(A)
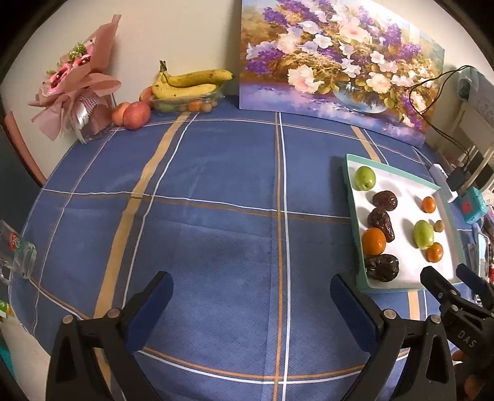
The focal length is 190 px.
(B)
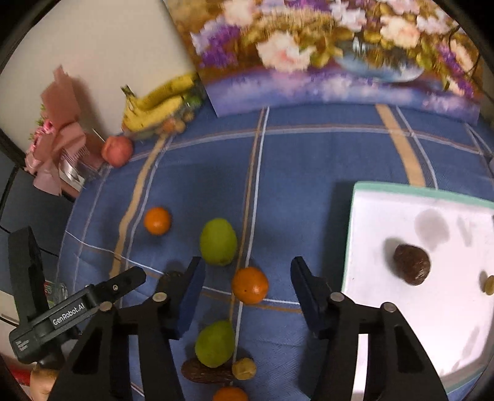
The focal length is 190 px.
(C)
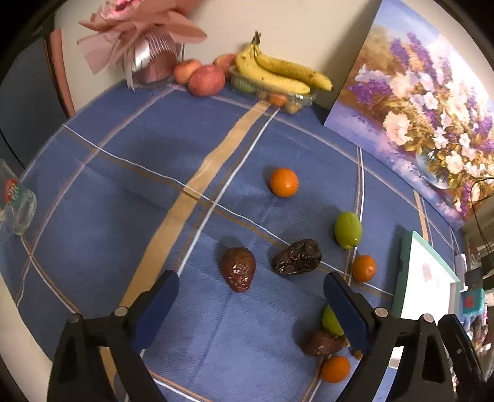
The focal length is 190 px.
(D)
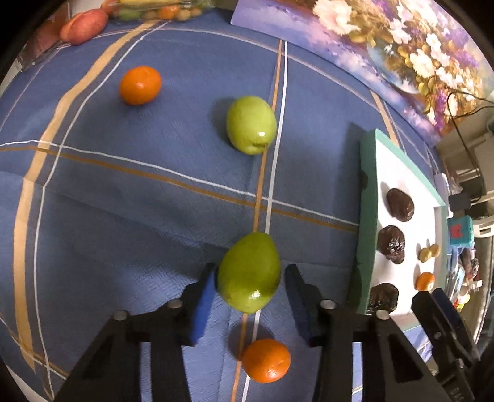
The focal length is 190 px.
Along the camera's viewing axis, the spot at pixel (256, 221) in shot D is 14.1 centimetres out.
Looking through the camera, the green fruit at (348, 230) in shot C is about 21.3 centimetres away.
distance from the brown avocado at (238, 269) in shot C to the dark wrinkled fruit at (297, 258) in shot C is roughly 6.4 centimetres
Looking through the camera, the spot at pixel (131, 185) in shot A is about 27.7 centimetres away.
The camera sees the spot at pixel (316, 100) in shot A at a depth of 37.7 centimetres.
